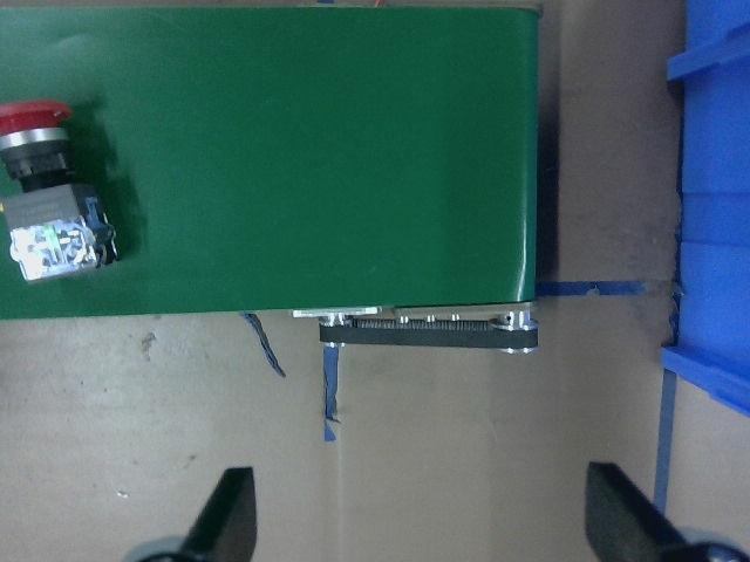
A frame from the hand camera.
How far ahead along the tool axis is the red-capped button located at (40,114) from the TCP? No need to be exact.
approx. 10 cm
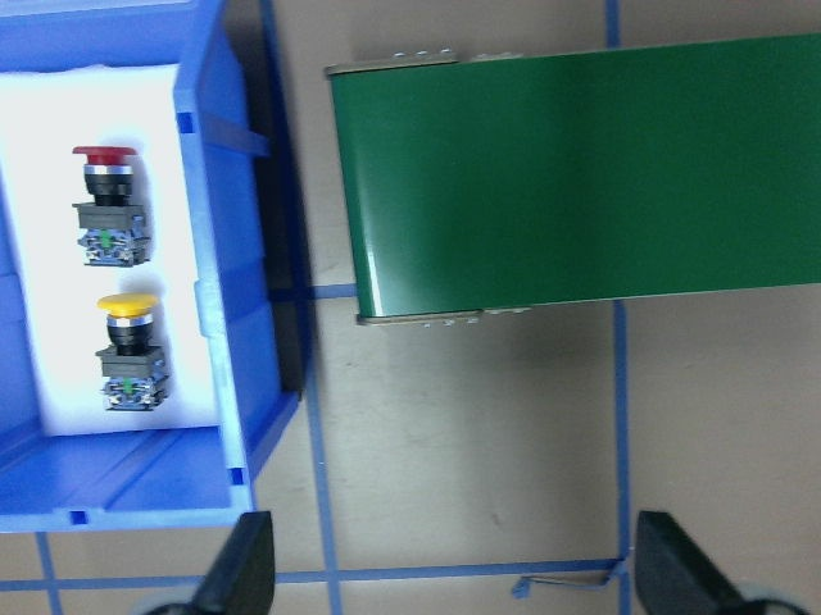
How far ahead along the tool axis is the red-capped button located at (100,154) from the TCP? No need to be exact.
approx. 23 cm
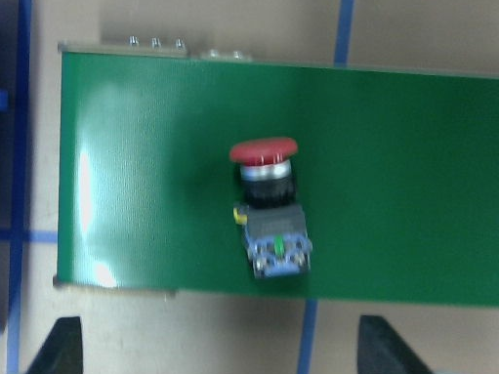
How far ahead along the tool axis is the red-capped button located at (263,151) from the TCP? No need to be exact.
approx. 12 cm
